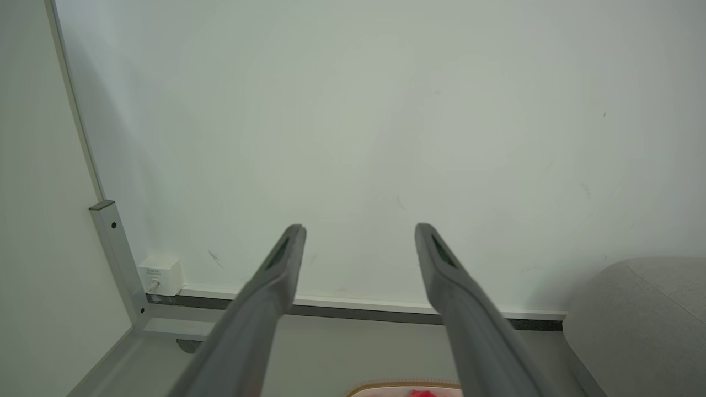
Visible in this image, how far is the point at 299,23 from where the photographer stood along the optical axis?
1.568ft

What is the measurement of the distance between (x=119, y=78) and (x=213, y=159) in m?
0.233

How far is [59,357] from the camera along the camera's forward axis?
0.403 metres

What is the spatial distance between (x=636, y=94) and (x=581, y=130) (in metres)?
0.126

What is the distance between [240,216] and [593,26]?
80.0 cm

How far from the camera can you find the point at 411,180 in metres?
0.582

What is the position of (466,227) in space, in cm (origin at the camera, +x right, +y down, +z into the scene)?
(27.1, 8.3, 62.1)

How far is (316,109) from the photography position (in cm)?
53.2

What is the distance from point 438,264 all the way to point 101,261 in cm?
63.5

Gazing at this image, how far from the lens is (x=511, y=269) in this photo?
66.1 cm

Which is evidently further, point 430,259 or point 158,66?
point 158,66

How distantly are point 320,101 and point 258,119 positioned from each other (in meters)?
0.131

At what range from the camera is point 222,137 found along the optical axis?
0.556 metres

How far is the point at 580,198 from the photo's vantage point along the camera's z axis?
0.588 meters

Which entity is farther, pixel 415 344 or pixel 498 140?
pixel 415 344

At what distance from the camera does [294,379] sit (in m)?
0.563

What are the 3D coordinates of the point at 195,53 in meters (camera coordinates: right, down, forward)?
(-0.287, -0.261, 0.499)

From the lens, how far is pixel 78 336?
437mm

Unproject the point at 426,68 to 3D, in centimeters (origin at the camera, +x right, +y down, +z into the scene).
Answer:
(14.4, -23.1, 50.0)

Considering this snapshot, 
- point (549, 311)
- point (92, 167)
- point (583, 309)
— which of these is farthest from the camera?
point (549, 311)

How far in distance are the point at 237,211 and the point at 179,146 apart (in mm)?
183

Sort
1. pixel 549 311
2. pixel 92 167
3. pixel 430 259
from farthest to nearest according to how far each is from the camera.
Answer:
pixel 549 311
pixel 92 167
pixel 430 259

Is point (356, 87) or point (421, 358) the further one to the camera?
point (421, 358)
